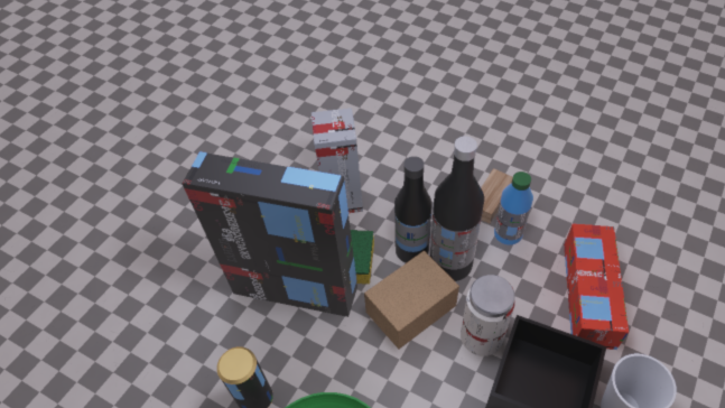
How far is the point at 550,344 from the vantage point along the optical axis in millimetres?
913

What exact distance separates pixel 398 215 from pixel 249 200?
0.865 ft

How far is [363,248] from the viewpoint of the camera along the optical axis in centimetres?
102.5

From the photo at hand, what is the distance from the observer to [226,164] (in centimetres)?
81.2

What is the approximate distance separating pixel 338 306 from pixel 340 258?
0.145 m

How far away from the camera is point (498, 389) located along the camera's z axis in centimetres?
89.5

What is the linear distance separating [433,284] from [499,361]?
6.31 inches

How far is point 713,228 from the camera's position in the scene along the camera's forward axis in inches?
41.54

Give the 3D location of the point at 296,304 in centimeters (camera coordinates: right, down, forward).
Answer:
(-11.0, 16.7, 99.9)

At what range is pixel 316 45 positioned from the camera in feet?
4.679

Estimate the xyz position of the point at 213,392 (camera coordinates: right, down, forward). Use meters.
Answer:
(-0.228, 0.290, 0.924)

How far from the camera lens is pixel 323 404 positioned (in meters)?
0.870

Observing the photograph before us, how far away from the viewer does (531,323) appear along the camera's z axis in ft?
2.919

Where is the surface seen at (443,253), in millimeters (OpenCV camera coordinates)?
(130, 81, 961)

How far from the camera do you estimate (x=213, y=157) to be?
82.1cm
